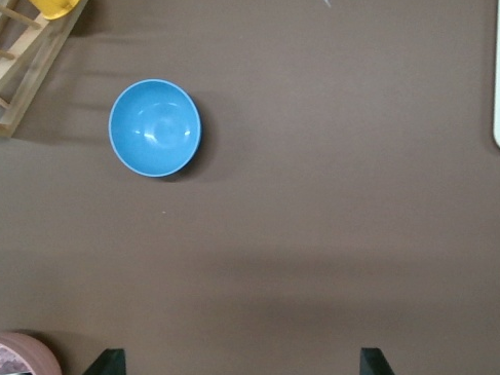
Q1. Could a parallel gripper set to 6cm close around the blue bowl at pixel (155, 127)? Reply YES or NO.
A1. NO

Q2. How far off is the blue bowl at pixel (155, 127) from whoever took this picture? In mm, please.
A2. 593mm

